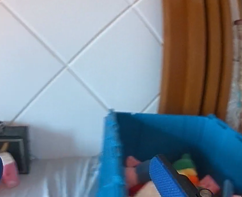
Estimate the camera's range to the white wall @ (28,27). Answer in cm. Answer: 59.6 cm.
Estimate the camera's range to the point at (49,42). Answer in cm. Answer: 64.3 cm.
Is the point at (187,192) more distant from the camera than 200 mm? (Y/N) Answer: N.
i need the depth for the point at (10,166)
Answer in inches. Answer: 19.2 in.
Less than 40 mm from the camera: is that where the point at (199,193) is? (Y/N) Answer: N.
